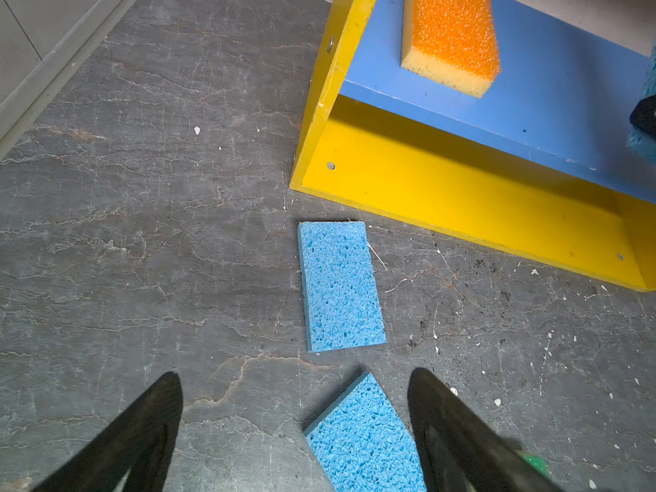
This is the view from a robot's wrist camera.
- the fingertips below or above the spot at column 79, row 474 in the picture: Above
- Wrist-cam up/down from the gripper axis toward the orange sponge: Up
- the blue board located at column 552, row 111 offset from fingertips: 22 cm to the right; 7 cm up; 19 cm forward
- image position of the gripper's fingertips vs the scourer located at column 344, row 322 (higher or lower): Lower
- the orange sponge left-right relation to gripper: Right
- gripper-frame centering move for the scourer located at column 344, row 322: 5 cm to the right; 10 cm down
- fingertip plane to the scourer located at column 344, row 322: 14 cm
